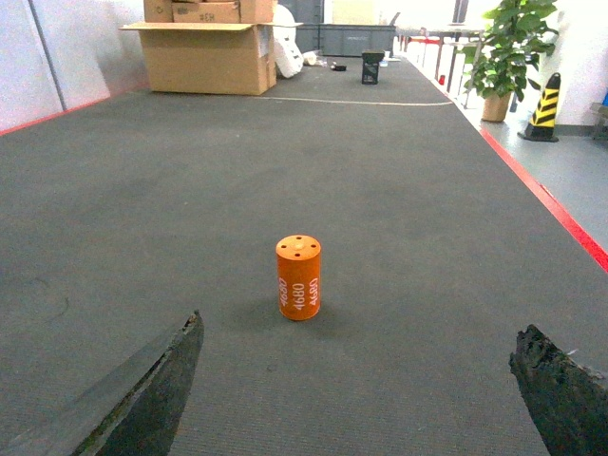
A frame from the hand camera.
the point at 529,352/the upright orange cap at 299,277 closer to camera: the point at 529,352
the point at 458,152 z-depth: 90.3 cm
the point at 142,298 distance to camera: 43.4 cm
